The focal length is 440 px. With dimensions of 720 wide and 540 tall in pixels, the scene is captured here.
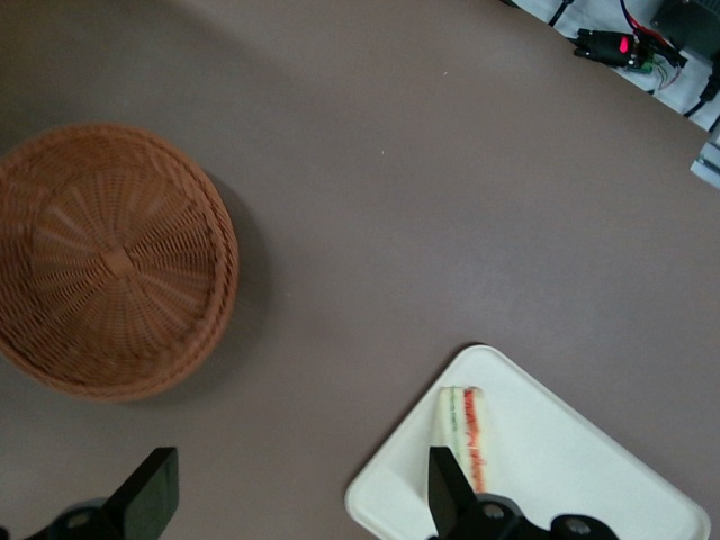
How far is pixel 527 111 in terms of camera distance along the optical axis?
487 millimetres

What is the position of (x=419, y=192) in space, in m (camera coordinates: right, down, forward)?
(0.063, -0.094, 0.495)

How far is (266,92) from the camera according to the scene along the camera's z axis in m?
0.488

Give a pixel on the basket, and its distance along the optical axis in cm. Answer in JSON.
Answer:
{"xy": [107, 258], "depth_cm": 48.6}

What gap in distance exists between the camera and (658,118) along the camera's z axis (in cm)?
48.5

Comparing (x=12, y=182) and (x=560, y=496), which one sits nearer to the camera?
(x=12, y=182)

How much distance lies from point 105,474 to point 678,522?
0.685 meters

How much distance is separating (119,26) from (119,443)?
0.483m

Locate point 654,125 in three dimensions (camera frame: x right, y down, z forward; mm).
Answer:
(326, -168, 485)

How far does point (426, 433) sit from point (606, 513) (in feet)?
0.771

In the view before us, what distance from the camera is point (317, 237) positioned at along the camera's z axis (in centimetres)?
49.9

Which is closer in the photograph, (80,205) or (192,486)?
(80,205)

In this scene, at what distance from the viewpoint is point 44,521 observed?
52.8 cm

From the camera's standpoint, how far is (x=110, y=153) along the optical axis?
46.7 centimetres

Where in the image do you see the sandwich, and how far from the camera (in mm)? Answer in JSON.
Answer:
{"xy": [464, 433], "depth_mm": 471}

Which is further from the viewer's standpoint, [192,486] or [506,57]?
[192,486]

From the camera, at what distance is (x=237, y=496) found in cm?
52.3

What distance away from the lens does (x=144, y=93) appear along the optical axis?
0.490 m

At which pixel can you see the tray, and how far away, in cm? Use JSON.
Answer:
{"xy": [561, 471], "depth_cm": 51.2}

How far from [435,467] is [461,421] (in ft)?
1.225
